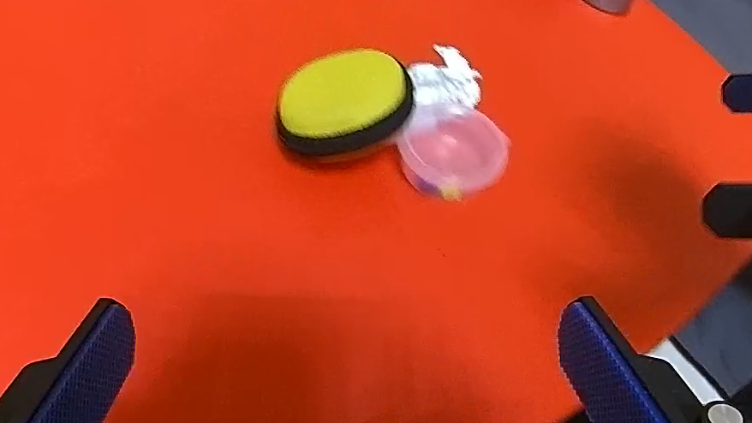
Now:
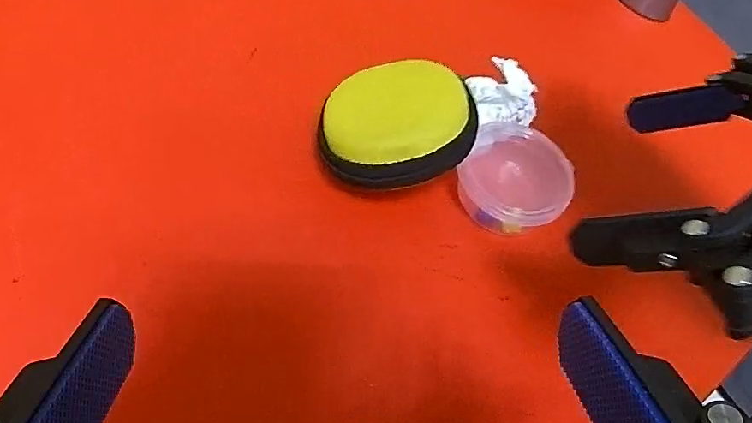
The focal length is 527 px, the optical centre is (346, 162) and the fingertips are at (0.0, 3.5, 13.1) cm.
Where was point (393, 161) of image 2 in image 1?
[335, 134]
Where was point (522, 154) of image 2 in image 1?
[460, 130]
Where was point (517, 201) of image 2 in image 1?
[455, 171]
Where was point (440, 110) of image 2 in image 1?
[377, 89]
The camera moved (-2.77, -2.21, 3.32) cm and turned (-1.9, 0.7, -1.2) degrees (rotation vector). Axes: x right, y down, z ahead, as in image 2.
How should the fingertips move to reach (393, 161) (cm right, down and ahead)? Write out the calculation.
In image 1: (335, 134)
Lens distortion: small
Corrected for the turn = (335, 134) rotated by (1.9, -0.7, 1.2) degrees = (329, 116)
Shift in x = 329 − 393 = -64 px
Pixels from centre = 329 − 346 = -17 px
Depth = (focal length × move right − pixels from centre × move ahead) ÷ shift = (527 × (-2.77) − (-17) × 3.32) ÷ (-64) = (-1459.79 − (-56.44)) ÷ (-64) = -1403.35 ÷ (-64) = 21.9 cm
Right of the camera = (x − centre x) × depth ÷ focal length = (393 − 346) × 21.9 ÷ 527 = 2.0 cm
Down from the camera = (y − centre y) × depth ÷ focal length = (161 − 162) × 21.9 ÷ 527 = 0.0 cm
Offset = (right, down, depth) − fingertips = (2.0, 0.0, 21.9) − (0.0, 3.5, 13.1) = (2.0, -3.5, 8.8) cm
Between the fingers? no
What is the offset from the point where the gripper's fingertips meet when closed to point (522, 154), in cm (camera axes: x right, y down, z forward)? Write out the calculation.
In image 1: (460, 130)
Lens distortion: small
Corrected for the turn = (460, 130) rotated by (1.9, -0.7, 1.2) degrees = (454, 115)
Shift in x = 454 − 522 = -68 px
Pixels from centre = 454 − 346 = 108 px
Depth = (focal length × move right − pixels from centre × move ahead) ÷ shift = (527 × (-2.77) − 108 × 3.32) ÷ (-68) = (-1459.79 − 358.56) ÷ (-68) = -1818.35 ÷ (-68) = 26.7 cm
Right of the camera ≈ 9.3 cm
Down from the camera ≈ -0.4 cm
Offset = (right, down, depth) − fingertips = (9.3, -0.4, 26.7) − (0.0, 3.5, 13.1) = (9.3, -3.9, 13.6) cm
Between the fingers? no
